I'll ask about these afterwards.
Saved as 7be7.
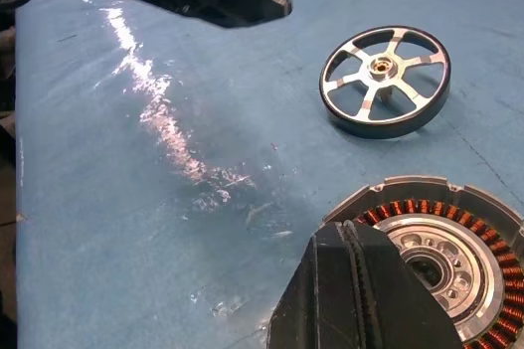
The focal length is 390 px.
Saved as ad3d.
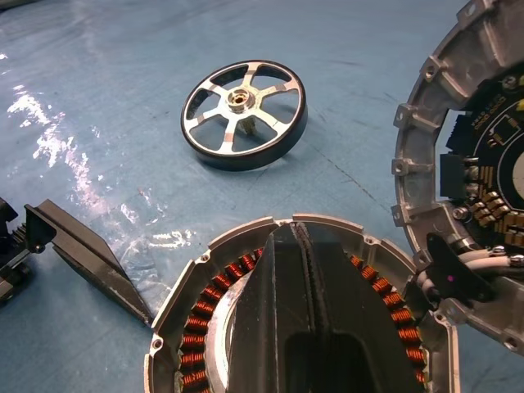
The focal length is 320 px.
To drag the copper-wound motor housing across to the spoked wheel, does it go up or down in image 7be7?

up

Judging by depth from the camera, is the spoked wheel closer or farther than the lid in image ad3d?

farther

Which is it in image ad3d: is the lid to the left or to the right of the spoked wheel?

right

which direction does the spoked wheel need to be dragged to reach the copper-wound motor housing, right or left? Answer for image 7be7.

right

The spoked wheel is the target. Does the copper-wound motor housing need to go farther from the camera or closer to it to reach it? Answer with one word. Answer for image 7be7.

farther

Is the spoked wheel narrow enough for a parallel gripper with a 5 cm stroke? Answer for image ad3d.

no

